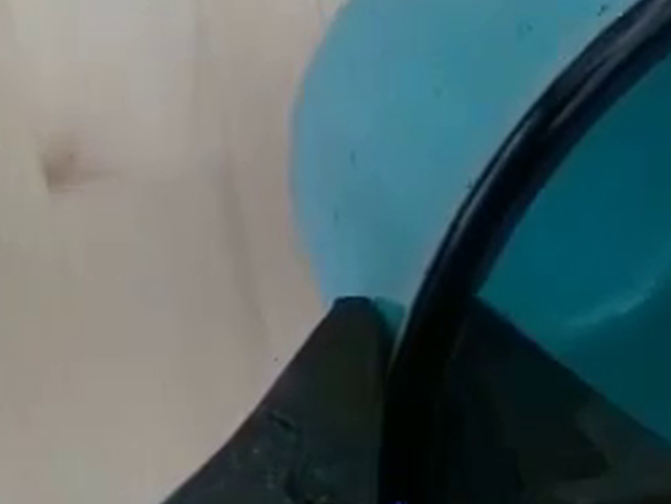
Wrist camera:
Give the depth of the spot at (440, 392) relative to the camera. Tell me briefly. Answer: 0.08 m or so.
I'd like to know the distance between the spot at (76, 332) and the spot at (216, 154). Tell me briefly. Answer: About 0.06 m, straight-line.
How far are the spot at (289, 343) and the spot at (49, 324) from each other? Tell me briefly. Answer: Estimated: 0.06 m.
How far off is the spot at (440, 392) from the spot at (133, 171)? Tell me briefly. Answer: Estimated: 0.14 m.
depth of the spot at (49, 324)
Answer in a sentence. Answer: The spot at (49, 324) sits about 0.22 m away.
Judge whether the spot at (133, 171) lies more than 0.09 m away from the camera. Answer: yes
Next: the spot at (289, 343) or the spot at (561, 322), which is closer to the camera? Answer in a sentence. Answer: The spot at (561, 322) is nearer the lens.
